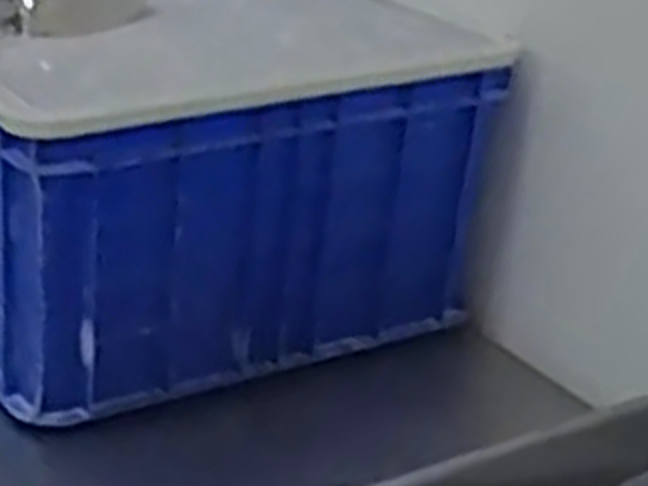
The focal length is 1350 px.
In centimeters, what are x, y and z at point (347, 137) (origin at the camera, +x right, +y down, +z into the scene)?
(1.8, -8.7, 112.9)

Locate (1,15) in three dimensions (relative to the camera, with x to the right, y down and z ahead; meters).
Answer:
(-0.289, -0.205, 1.196)

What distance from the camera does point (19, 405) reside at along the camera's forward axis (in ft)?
3.54

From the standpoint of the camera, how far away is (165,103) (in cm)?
103.1

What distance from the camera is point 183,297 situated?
109.9cm

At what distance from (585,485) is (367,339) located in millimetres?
320

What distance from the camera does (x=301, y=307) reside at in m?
1.18

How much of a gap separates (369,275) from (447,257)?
0.10m

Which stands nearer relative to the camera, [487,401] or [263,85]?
[263,85]

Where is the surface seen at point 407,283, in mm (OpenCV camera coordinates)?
(75, 37, 1240)

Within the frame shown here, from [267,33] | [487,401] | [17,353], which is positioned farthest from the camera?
[487,401]

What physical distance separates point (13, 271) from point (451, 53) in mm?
419

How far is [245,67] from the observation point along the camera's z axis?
1.11 m

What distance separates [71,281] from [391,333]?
339 mm

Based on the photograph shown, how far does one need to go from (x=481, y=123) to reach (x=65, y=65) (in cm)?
36.7

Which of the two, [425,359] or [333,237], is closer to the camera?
[333,237]

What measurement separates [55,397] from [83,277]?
0.12 meters

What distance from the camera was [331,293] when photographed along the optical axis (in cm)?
119.4

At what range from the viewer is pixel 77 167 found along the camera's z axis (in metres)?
0.99

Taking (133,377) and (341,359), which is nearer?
(133,377)

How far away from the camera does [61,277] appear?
3.384ft

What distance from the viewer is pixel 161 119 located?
1.02 meters

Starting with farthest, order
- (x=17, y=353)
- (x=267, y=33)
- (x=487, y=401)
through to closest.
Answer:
(x=487, y=401), (x=267, y=33), (x=17, y=353)
